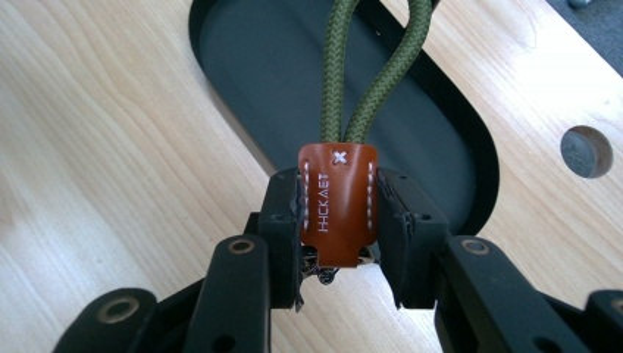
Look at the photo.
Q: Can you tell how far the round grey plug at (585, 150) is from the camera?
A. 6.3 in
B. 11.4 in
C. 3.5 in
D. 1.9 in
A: B
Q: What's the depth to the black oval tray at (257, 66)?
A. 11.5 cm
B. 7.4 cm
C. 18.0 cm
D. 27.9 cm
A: D
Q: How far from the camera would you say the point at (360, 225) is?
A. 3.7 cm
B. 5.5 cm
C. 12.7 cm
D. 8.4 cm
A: D
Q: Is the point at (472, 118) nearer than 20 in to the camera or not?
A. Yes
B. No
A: A
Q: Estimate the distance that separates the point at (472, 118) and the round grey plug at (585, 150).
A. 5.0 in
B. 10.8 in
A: A
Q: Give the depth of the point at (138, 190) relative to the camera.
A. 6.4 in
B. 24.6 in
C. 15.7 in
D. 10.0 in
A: D
